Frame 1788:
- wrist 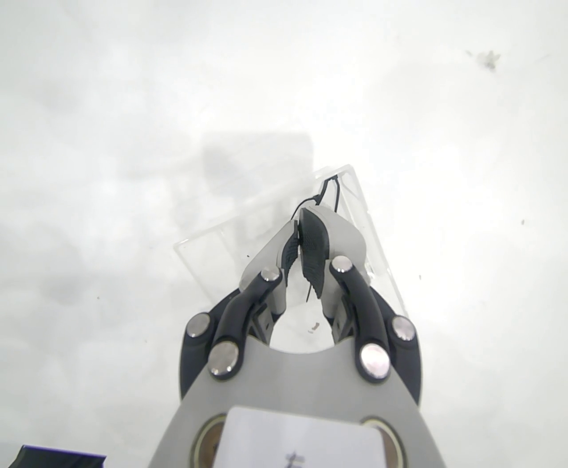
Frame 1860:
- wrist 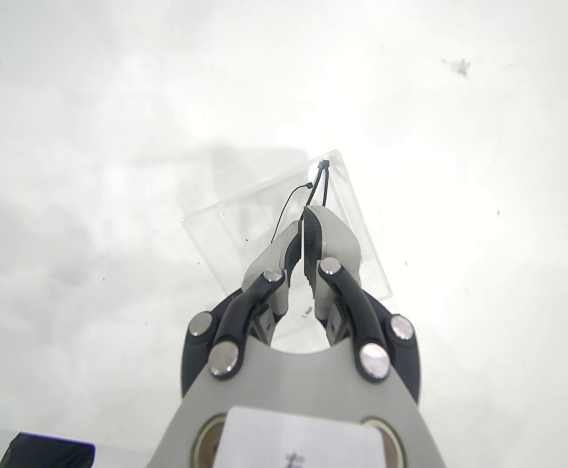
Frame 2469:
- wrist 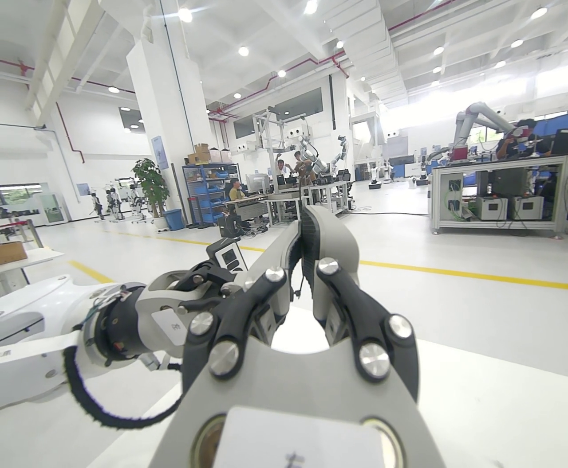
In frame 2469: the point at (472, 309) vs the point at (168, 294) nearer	The point at (168, 294)
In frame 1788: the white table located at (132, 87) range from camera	114 millimeters
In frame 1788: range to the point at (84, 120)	118 millimeters
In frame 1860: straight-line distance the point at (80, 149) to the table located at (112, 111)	35 millimeters
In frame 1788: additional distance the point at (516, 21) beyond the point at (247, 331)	42 millimeters
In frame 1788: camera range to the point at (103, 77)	113 millimeters
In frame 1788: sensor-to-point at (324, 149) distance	125 millimeters
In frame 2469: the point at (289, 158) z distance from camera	4487 millimeters
